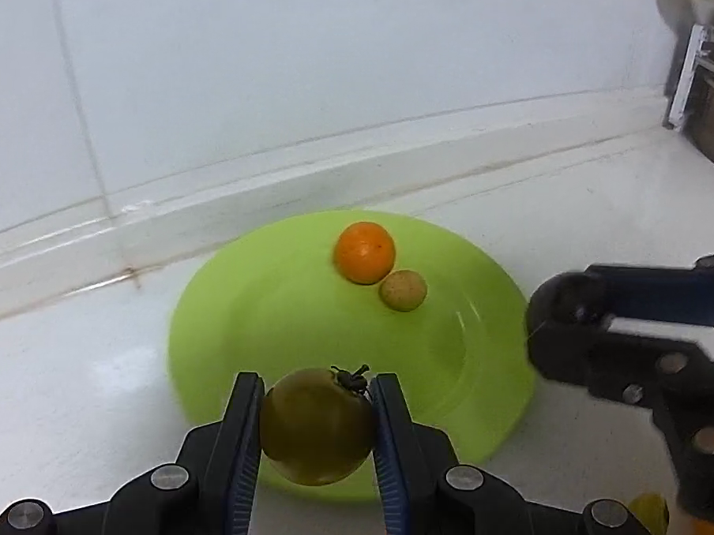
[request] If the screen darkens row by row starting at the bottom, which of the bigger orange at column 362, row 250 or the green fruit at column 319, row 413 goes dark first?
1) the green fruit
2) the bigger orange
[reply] 1
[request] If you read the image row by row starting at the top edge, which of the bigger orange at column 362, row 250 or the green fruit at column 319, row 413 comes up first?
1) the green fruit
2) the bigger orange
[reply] 2
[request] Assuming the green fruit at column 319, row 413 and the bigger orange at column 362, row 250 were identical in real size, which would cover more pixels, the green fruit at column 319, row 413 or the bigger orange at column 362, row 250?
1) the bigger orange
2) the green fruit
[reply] 2
